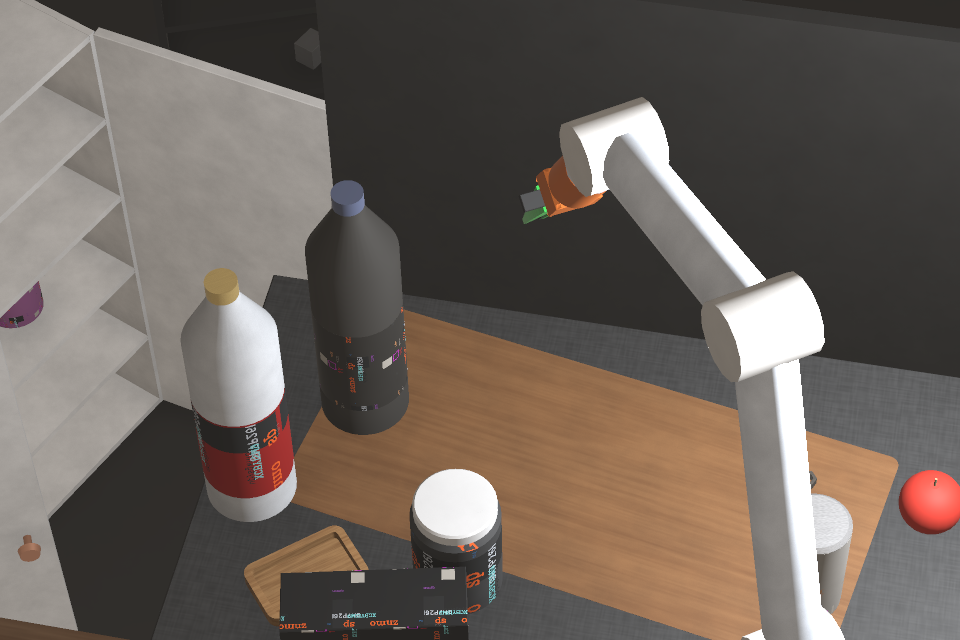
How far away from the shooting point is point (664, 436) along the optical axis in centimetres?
246.7

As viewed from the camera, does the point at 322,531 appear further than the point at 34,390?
No

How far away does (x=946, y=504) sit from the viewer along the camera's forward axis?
7.706 ft

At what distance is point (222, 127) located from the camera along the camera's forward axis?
3.06 meters

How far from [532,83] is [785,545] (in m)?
0.78

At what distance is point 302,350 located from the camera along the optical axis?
254.3 centimetres

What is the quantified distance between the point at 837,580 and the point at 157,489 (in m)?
1.45

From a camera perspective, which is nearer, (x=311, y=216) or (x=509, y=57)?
(x=509, y=57)

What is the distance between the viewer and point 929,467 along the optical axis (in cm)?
243.8

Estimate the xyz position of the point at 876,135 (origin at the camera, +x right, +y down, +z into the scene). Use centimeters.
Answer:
(42.0, -19.5, 264.0)

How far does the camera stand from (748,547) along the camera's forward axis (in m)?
2.38

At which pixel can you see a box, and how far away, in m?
(375,605), 2.240 m

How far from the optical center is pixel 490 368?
252.4 cm

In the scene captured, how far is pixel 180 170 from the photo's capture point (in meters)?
3.16

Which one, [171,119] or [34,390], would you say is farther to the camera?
[34,390]

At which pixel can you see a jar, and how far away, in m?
[459,531], 2.243 m

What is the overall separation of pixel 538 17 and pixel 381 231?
419 millimetres

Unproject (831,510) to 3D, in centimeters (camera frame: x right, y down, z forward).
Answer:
(31.9, 17.3, 226.0)

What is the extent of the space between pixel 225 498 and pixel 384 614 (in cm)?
24.0
